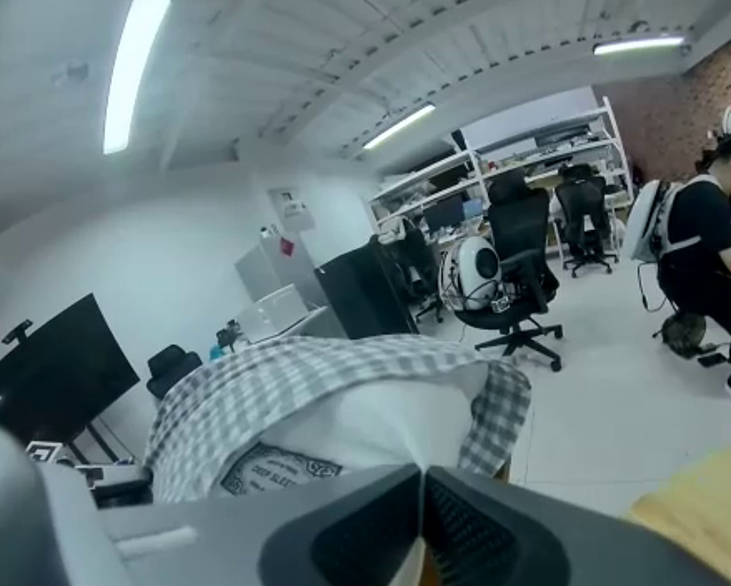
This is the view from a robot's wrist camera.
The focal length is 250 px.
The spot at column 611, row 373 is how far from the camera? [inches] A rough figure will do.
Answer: The camera is 33 in from the spot at column 611, row 373.
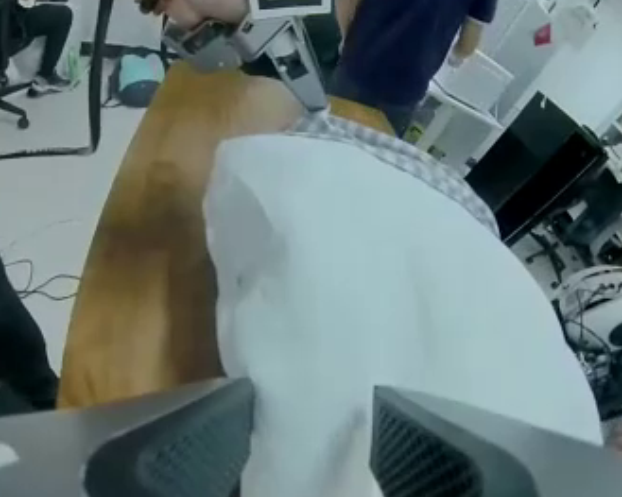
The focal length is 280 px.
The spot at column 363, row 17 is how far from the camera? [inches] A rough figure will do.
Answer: The camera is 31 in from the spot at column 363, row 17.
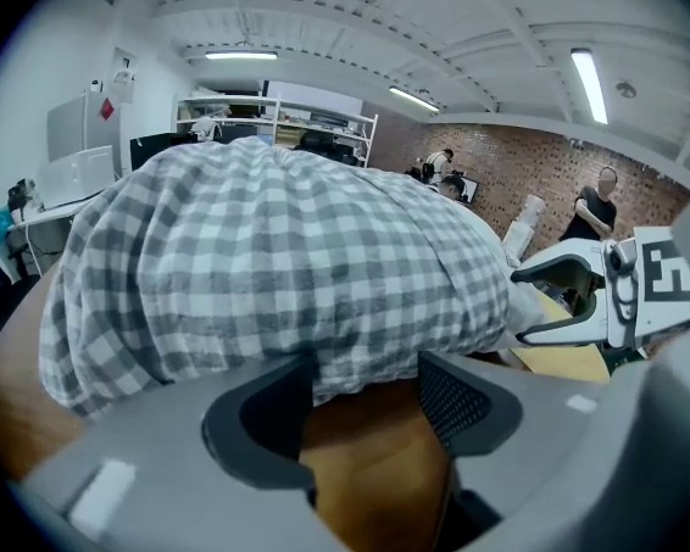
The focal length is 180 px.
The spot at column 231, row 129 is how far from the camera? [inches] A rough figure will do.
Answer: The camera is 83 in from the spot at column 231, row 129.
